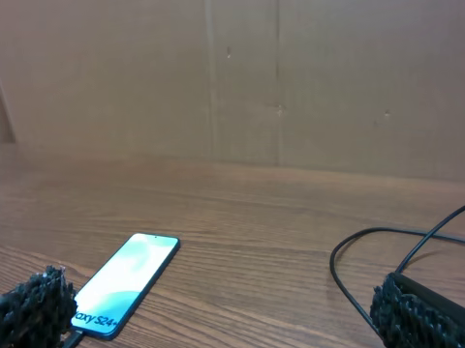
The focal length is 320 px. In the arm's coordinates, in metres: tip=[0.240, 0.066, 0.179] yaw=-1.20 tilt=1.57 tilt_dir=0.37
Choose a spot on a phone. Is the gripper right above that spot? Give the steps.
Phone: at (108, 299)
Going straight down, the gripper lands: below the picture
Error right in the picture ≈ -0.145 m
Error up in the picture ≈ 0.179 m
Picture right, in the arm's axes = (cos(yaw), sin(yaw)) = (cos(-1.20), sin(-1.20)) = (0.362, -0.932)
Picture up, in the arm's axes = (-sin(yaw), cos(yaw)) = (0.932, 0.362)
Move = error right · picture right + error up · picture up = -0.145 · (0.362, -0.932) + 0.179 · (0.932, 0.362) = (0.114, 0.200) m
Goal = tip + move = (0.240, 0.066) + (0.114, 0.200) = (0.354, 0.266) m
Distance to move = √(0.114² + 0.200²) = 0.230 m
Lined up (within 0.02 m)? 0.230 ≥ 0.02, so no
